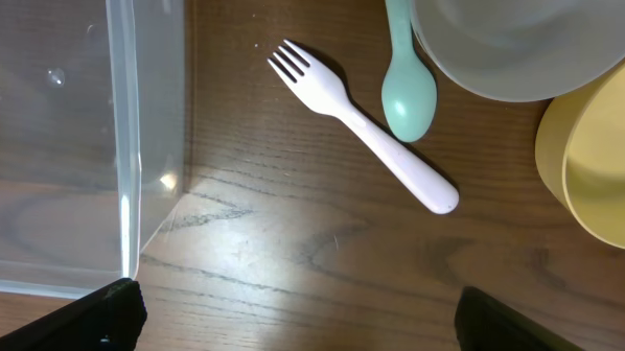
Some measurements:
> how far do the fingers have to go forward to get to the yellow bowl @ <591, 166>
It's 0.137 metres.
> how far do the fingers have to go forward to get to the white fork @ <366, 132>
It's 0.146 metres.
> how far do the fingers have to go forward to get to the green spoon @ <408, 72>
It's 0.145 metres.
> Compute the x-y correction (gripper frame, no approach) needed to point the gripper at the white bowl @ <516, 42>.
The sideways and vertical offset from the gripper's axis to the white bowl @ <516, 42> is 0.134 metres to the right and 0.066 metres up.
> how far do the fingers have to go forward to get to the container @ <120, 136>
It's 0.155 metres.
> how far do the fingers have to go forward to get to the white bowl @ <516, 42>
It's 0.151 metres.
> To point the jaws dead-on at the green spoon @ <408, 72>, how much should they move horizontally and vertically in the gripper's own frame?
You'd move 0.068 metres to the right and 0.049 metres up.
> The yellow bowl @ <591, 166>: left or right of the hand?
I'd say right.
